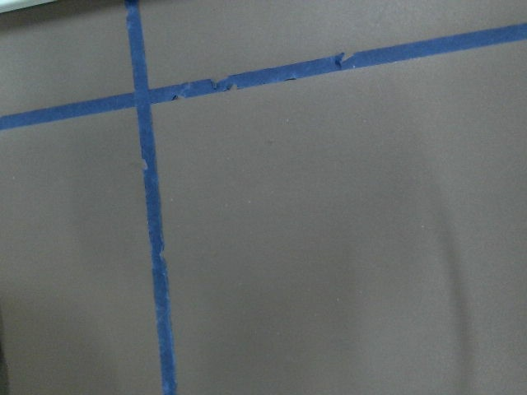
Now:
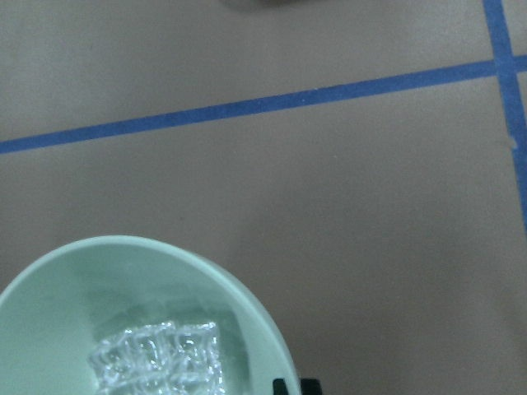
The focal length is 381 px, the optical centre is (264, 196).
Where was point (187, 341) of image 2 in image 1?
out of view
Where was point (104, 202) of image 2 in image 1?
out of view
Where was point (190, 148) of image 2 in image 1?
out of view
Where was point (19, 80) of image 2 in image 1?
out of view
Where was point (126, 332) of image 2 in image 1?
out of view
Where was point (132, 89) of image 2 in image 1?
out of view
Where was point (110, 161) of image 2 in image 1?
out of view
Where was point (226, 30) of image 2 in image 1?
out of view
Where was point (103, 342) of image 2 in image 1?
out of view
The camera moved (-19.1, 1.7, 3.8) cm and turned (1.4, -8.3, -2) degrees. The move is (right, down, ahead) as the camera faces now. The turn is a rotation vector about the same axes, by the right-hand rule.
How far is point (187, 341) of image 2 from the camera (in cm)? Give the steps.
Match in image 1: out of view, so can't triangulate
Depth ≈ 20.7 cm
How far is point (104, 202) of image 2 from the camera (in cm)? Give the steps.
Match in image 1: out of view, so can't triangulate
Depth ≈ 29.6 cm
